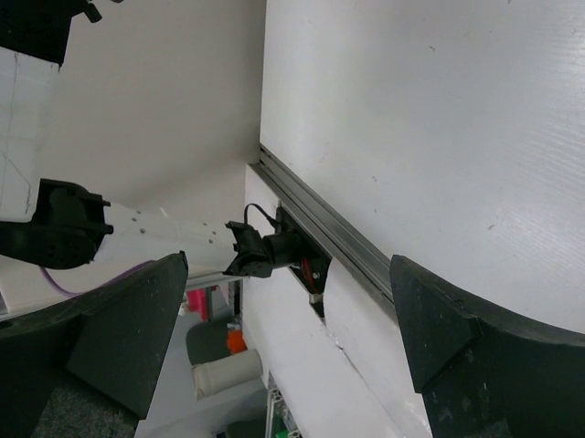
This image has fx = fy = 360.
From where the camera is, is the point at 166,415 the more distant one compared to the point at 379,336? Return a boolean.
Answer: True
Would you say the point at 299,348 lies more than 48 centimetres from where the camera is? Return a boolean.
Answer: True
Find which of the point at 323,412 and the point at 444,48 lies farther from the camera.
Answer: The point at 323,412
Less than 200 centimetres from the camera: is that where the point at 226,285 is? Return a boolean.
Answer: True
